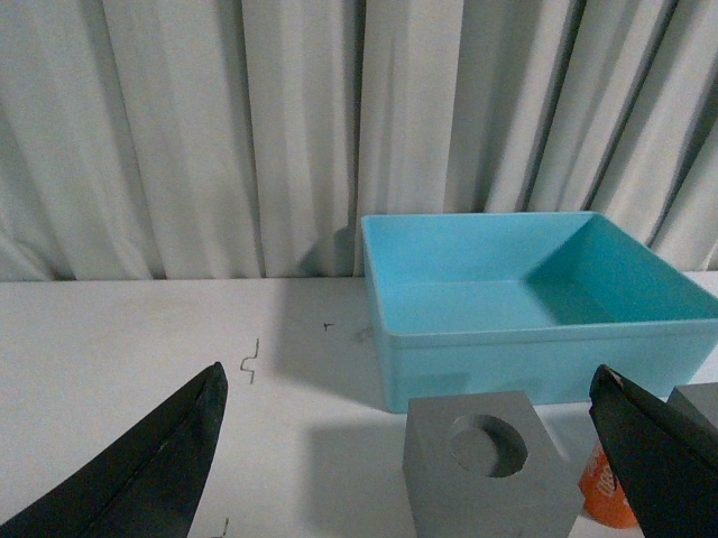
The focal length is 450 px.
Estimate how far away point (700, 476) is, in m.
0.072
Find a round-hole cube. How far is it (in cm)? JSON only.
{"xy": [481, 471], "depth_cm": 29.1}
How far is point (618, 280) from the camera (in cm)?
52.8
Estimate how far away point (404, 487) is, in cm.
35.7
